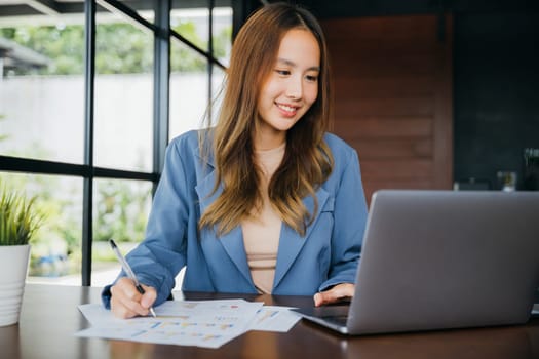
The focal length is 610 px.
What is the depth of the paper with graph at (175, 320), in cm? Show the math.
Edge pixels: (85, 318), (300, 318)
True size ≈ 37.7 cm
Size in pixels = 300 - 85 = 215 px
Depth = focal length · true size / size in pixels = 610 · 37.7 / 215 = 107.0 cm
